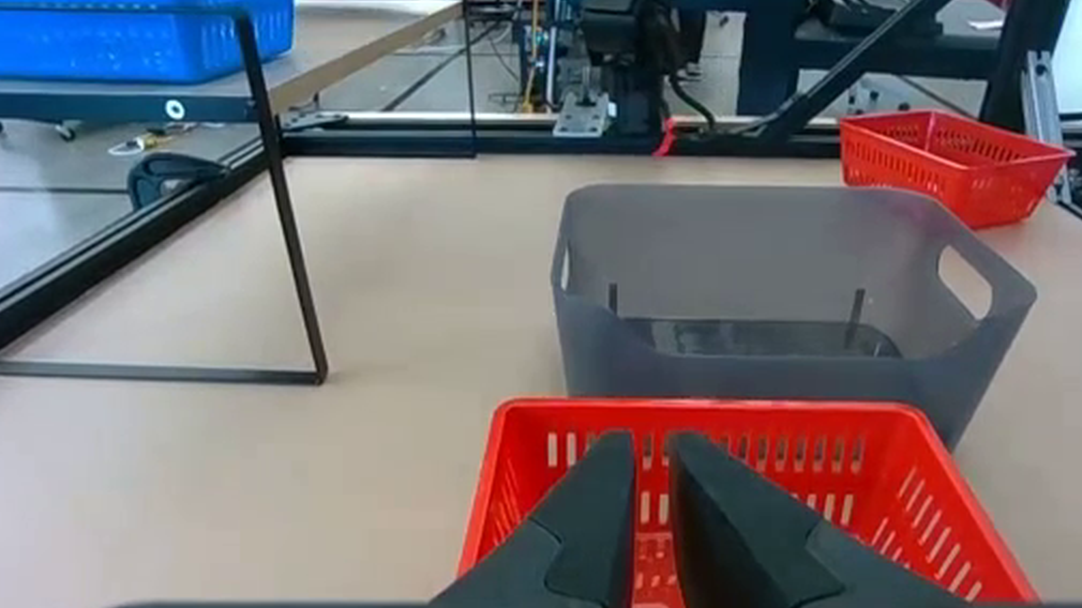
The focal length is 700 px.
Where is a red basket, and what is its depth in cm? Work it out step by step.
Position in the image: (984, 191)
Edges: (843, 134), (1042, 195)
Span in the image = √((1042 - 843)² + (195 - 134)²) = 208 px
True span ≈ 17.0 cm
Depth = focal length · true span / span in the image = 700 · 17.0 / 208 = 57.2 cm
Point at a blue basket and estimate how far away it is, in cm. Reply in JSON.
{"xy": [5, 43], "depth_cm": 34.7}
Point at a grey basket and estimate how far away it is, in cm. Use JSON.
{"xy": [714, 279], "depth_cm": 41.3}
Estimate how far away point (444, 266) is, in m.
0.506
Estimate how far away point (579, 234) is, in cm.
39.1
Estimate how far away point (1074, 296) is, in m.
0.471
